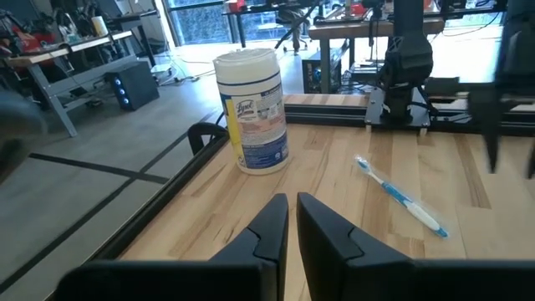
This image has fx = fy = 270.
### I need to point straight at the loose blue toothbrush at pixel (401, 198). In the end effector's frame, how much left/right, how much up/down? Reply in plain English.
Aligning the claw with the loose blue toothbrush at pixel (401, 198) in the gripper frame takes 187 mm right and 146 mm down.

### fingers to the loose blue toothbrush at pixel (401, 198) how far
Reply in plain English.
Straight-line range from the fingertips to the loose blue toothbrush at pixel (401, 198): 352 mm.

